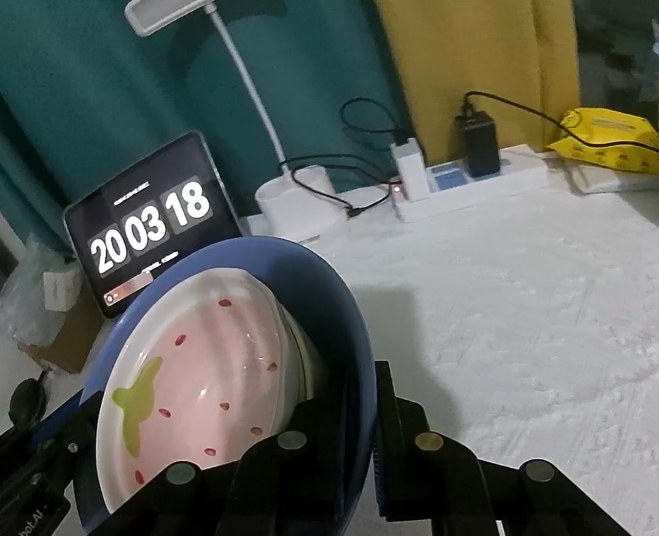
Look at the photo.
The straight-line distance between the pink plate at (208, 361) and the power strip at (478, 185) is 33.3 centimeters.
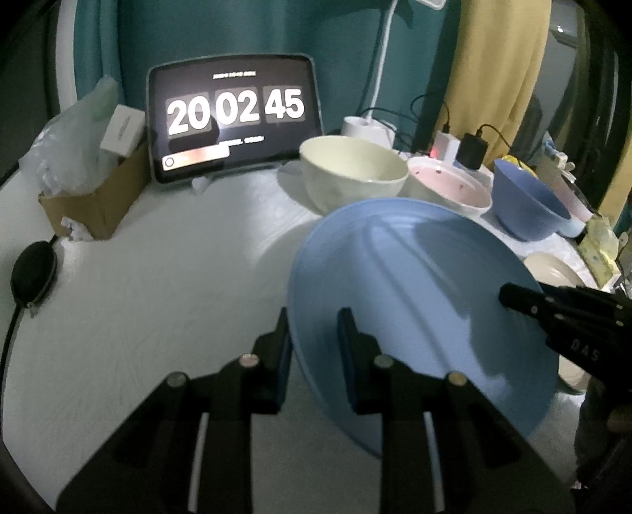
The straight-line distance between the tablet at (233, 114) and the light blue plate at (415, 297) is 30.3 centimeters.
